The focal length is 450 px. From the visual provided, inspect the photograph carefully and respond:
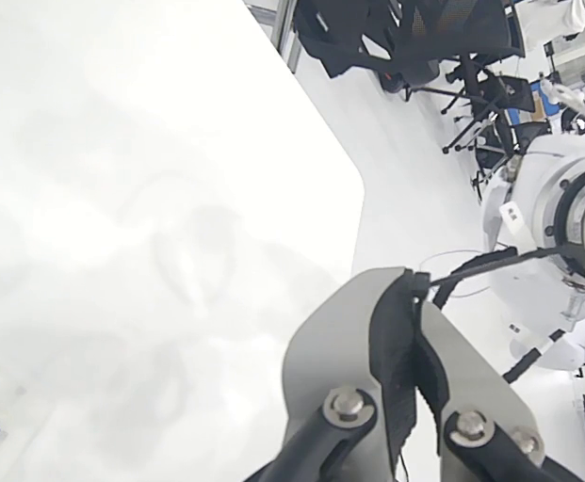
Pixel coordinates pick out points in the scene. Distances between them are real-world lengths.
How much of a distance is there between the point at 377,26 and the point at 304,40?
30.4 cm

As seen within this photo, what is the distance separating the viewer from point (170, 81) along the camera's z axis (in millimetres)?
437

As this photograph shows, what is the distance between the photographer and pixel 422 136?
3388 millimetres

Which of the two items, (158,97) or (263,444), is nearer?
(263,444)

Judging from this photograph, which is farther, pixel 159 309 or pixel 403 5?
pixel 403 5

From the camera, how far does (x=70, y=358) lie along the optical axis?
0.292 m

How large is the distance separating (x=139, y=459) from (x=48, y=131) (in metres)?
0.216

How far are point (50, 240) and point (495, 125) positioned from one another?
414.1 cm

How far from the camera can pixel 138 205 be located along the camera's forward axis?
36.9 centimetres

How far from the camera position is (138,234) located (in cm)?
36.0

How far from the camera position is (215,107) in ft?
1.554

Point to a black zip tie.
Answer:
(486, 264)

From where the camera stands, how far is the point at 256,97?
0.533m

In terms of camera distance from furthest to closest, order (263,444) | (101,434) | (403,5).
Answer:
(403,5) → (263,444) → (101,434)

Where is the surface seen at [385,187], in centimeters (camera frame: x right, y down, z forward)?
(53.7, -31.4, 263.6)

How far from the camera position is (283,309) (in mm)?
454

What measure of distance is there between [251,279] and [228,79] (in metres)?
0.209

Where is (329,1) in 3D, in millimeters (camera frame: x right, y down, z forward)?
(90, -567, 1150)
